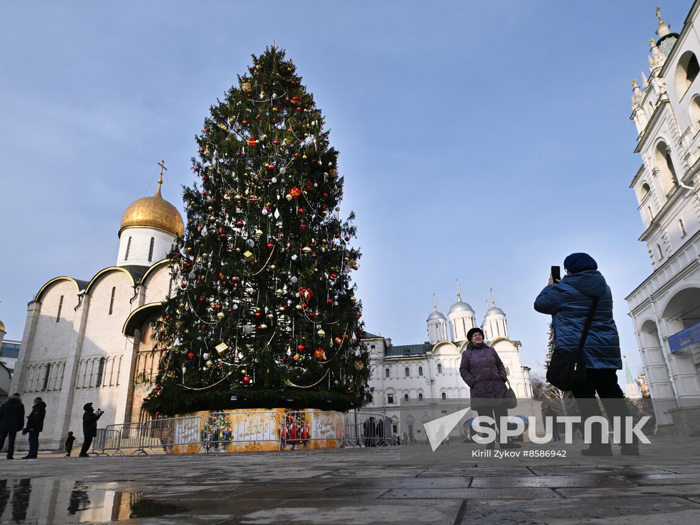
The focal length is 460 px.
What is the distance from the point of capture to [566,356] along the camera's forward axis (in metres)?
4.04

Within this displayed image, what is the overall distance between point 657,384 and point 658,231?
8.14 metres

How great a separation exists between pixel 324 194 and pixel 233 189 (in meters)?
2.74

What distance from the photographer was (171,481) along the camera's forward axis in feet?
10.3

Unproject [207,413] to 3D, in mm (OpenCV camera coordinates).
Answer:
(-3528, 3749, 11508)

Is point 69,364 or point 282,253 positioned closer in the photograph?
point 282,253

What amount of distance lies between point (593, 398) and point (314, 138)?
1195 cm

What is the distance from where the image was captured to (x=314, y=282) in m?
12.5

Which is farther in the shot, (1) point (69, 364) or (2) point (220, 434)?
(1) point (69, 364)

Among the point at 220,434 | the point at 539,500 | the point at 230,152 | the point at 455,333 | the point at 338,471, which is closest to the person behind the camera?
the point at 539,500

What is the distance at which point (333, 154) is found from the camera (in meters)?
14.9

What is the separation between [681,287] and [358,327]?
12345 mm

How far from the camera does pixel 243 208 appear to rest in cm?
1328

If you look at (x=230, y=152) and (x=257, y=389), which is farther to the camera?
(x=230, y=152)

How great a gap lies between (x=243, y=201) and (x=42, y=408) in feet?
23.0

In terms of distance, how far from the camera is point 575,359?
3.97 m

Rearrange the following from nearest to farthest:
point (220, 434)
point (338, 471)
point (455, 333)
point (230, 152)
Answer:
point (338, 471), point (220, 434), point (230, 152), point (455, 333)

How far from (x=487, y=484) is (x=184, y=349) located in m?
10.7

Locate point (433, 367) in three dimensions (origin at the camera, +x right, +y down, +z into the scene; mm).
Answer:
(9789, 12276, 53194)

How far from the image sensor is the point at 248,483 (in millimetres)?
2772

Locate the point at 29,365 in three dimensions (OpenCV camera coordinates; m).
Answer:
(-21.72, 7.02, 31.95)

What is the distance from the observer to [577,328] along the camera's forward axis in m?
4.07

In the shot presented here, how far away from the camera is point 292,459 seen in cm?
569
